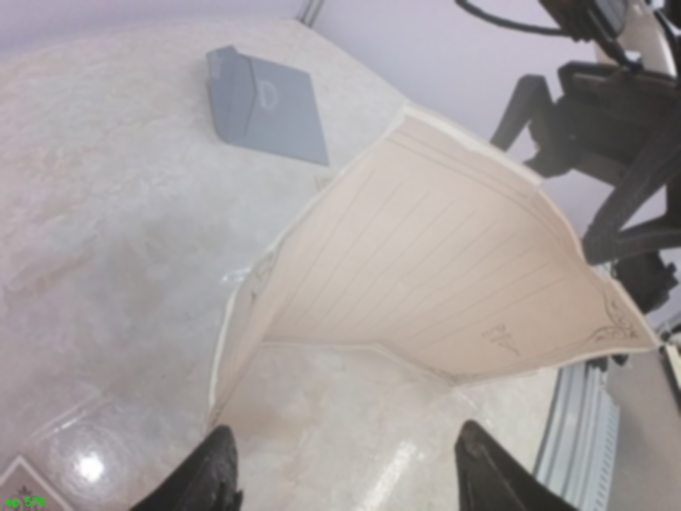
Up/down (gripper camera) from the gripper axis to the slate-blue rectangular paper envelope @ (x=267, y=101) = Up
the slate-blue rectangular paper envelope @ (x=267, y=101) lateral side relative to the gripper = Left
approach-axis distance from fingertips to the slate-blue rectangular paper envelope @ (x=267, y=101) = 39.1 centimetres
